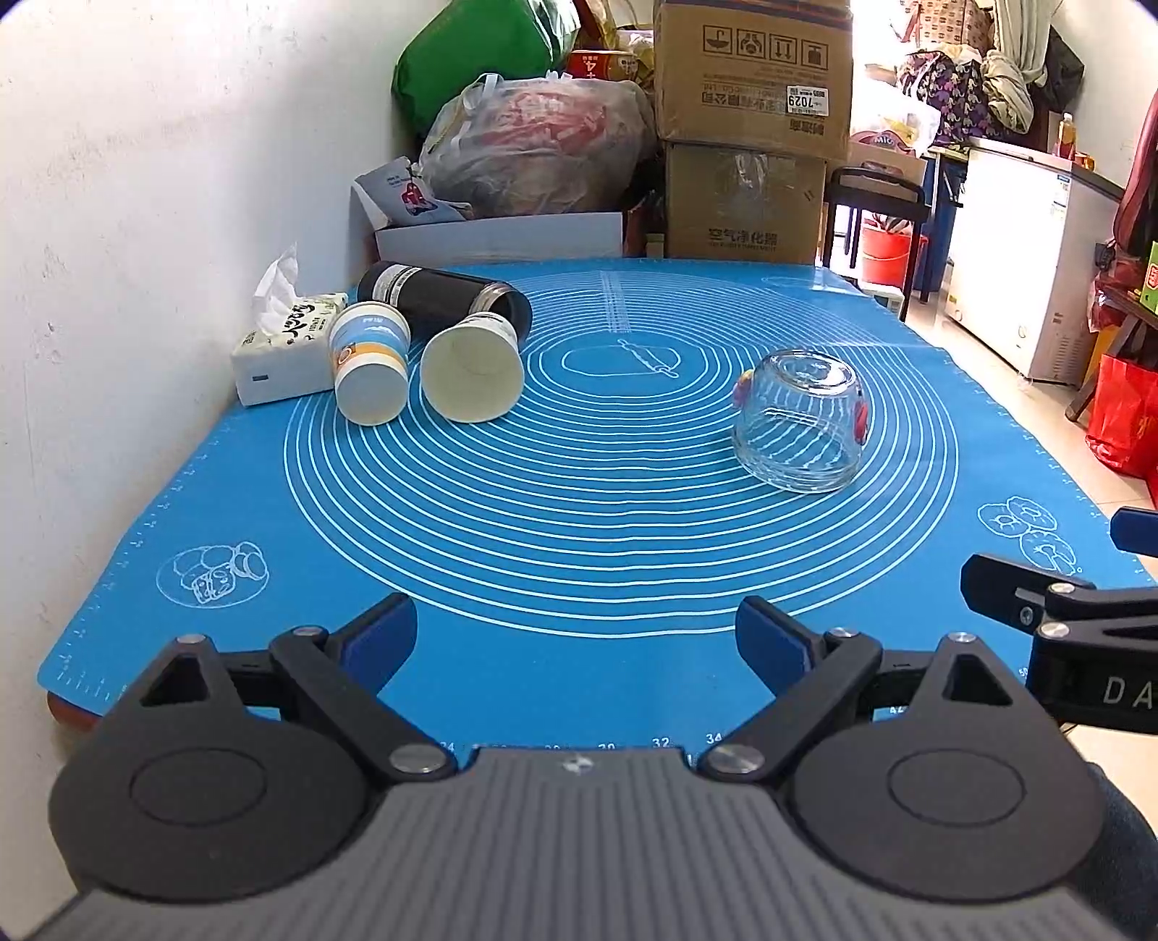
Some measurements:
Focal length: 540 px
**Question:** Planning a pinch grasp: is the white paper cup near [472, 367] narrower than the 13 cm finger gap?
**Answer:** yes

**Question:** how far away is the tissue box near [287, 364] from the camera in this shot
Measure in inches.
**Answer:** approx. 15.3 in

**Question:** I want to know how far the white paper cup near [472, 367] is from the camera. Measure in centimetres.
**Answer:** approx. 34.3 cm

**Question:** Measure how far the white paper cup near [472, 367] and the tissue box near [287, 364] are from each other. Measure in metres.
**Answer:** approx. 0.176 m

